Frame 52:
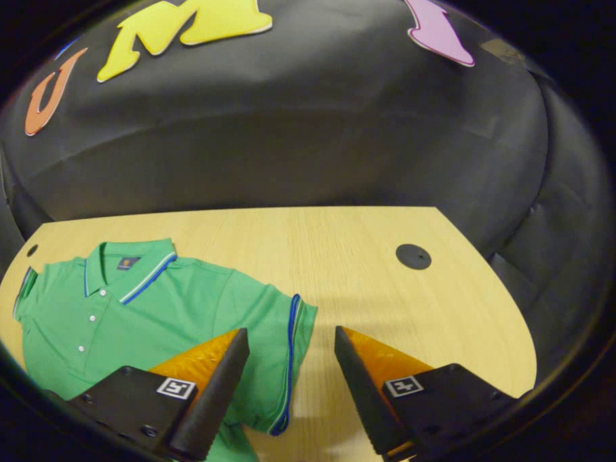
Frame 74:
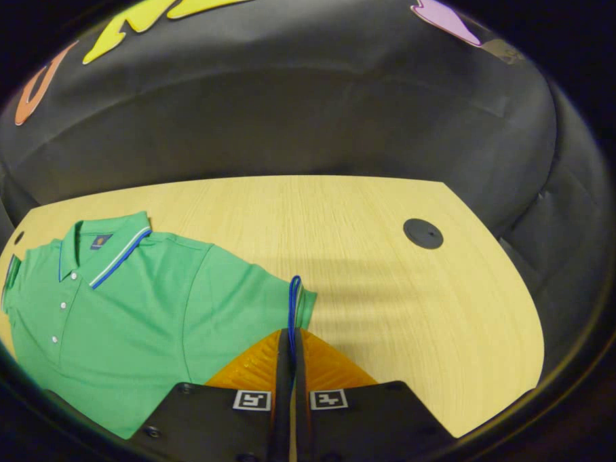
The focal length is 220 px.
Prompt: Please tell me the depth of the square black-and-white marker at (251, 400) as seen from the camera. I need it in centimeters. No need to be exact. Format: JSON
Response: {"estimate_cm": 5}

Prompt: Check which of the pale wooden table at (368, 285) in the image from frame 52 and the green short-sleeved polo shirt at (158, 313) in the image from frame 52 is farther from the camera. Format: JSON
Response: {"estimate": "pale wooden table"}

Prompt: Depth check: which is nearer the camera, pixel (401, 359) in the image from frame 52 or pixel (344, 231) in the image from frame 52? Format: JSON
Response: {"estimate": "pixel (401, 359) in the image from frame 52"}

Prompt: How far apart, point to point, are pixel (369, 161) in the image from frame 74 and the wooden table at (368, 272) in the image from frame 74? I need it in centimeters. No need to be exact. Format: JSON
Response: {"estimate_cm": 23}

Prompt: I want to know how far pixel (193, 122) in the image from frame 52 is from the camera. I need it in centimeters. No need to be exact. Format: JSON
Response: {"estimate_cm": 27}

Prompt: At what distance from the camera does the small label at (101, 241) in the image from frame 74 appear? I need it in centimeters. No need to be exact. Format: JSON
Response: {"estimate_cm": 19}

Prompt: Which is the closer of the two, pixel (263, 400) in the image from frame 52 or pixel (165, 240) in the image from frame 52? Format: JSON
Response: {"estimate": "pixel (263, 400) in the image from frame 52"}

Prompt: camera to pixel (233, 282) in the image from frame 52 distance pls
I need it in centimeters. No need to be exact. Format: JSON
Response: {"estimate_cm": 23}

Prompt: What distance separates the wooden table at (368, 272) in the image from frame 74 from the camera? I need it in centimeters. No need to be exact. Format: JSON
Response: {"estimate_cm": 19}

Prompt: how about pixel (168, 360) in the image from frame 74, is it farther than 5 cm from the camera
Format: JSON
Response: {"estimate": true}

